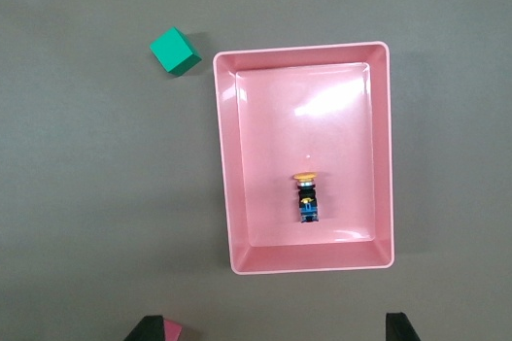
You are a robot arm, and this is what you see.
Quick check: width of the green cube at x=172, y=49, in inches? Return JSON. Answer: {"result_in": 2.1}
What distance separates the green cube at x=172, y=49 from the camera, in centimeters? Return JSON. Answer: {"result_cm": 56.0}
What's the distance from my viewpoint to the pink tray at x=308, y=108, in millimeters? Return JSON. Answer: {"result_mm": 616}
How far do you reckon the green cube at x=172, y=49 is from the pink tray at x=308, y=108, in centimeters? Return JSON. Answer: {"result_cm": 22.6}
